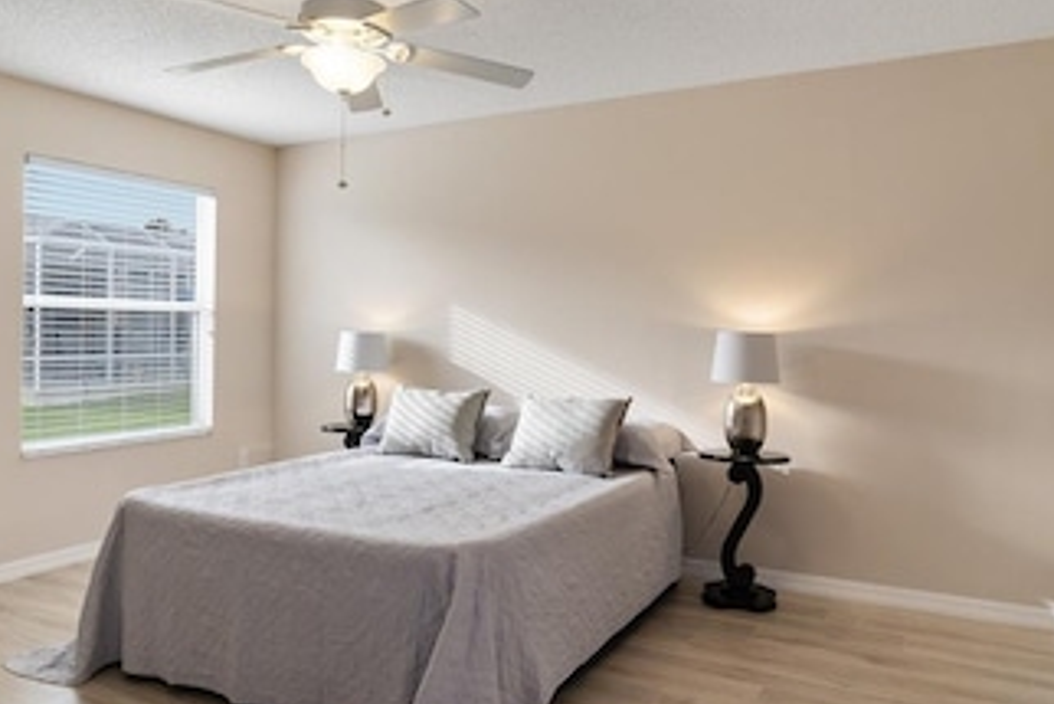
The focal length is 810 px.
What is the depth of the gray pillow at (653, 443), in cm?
385.7
